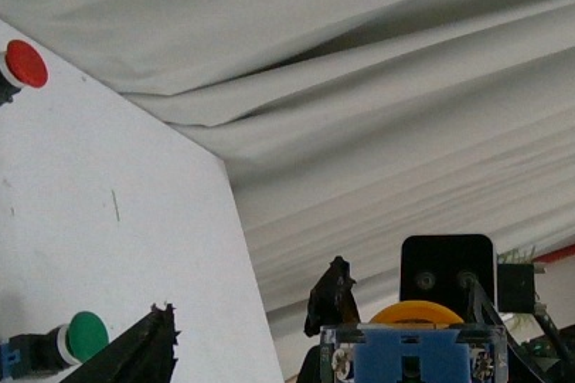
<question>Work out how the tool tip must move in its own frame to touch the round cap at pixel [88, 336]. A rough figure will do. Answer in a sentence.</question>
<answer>In the tool frame, the round cap at pixel [88, 336] is offset from the fingertips by 19 cm to the left, 21 cm down and 21 cm forward.</answer>
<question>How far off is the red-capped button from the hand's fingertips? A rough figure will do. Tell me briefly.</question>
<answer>Distance from the fingertips to the red-capped button: 43 cm.</answer>
